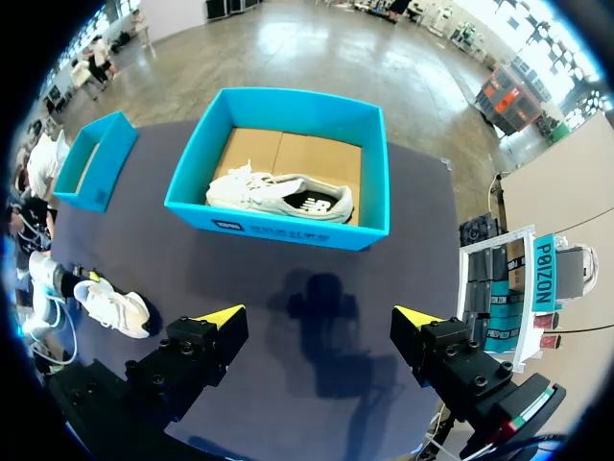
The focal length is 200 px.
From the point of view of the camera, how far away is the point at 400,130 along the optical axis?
160.3cm

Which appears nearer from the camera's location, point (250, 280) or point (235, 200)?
point (235, 200)

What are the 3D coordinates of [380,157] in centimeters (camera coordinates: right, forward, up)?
(11.4, 35.4, 15.1)

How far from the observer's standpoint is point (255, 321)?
368 millimetres

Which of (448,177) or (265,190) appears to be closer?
(265,190)

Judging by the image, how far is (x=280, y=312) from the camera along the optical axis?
14.98 inches

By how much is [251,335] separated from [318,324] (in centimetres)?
14.1

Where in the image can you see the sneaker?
(113, 305)

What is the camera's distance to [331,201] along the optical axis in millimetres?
391

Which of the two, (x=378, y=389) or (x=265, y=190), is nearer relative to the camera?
(x=265, y=190)

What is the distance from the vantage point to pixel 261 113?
41.3 cm

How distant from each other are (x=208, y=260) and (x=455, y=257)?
2.031ft

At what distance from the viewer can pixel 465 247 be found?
123.7 centimetres

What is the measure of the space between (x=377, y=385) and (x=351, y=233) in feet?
1.197

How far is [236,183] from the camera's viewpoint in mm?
341

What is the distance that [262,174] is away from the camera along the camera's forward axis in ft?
1.109

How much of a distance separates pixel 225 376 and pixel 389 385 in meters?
0.375

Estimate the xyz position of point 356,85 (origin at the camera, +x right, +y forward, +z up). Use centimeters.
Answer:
(38.2, 169.9, 160.4)
